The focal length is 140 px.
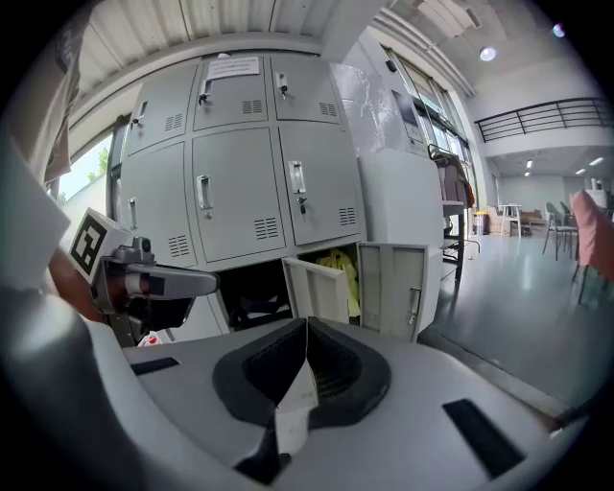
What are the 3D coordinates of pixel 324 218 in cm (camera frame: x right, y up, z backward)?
(5.8, 9.5, -48.7)

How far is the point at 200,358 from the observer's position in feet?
0.139

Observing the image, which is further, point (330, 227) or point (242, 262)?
point (330, 227)

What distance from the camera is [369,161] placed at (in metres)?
0.504

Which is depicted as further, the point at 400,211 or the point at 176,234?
the point at 400,211

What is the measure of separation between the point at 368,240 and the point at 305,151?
43.4cm

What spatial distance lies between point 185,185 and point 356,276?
0.753 metres

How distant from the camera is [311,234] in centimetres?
47.7

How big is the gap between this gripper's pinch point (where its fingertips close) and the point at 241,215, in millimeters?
396

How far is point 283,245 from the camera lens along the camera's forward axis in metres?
0.465

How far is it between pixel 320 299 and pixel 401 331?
0.399m

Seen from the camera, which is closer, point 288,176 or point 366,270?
point 288,176

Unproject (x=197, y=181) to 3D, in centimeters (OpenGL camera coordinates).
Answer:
(-34.3, 19.9, -36.3)

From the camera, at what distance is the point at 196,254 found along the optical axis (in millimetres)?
387

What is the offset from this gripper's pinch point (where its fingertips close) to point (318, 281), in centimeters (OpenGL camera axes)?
(3.3, -2.9, -22.0)

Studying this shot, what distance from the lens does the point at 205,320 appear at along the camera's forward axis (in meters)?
0.414

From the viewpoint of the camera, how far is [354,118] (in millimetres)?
498

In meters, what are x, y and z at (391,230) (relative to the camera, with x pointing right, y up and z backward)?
(0.331, 0.060, -0.523)

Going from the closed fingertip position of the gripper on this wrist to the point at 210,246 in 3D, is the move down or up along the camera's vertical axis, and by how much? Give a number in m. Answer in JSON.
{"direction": "up", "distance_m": 0.050}

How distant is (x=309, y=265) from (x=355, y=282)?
1.242ft

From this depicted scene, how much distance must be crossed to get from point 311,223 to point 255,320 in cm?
42.6

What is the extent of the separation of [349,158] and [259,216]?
402mm

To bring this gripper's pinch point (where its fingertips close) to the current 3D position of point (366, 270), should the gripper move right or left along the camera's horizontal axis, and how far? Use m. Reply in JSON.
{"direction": "right", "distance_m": 0.241}

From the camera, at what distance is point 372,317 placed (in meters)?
0.564

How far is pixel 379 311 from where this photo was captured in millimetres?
527
